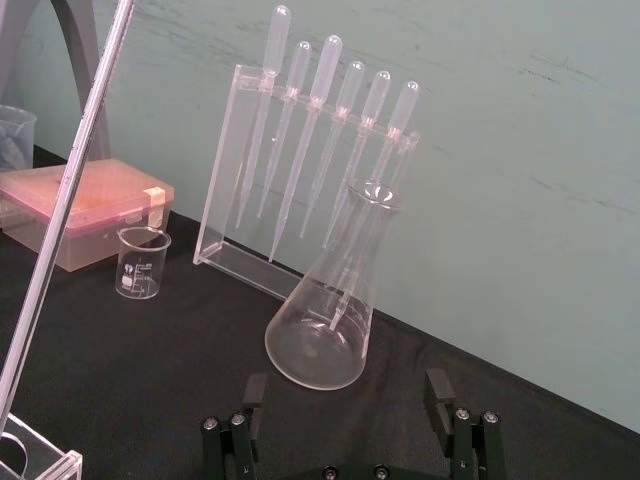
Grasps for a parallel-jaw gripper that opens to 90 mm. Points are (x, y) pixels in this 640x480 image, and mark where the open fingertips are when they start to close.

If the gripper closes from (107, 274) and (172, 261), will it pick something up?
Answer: Yes

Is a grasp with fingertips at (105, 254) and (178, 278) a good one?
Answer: Yes

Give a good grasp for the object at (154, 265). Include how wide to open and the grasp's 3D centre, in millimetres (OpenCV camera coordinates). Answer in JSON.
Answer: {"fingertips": [[100, 263], [179, 269]], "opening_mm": 60, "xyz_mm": [-151, 17, 325]}

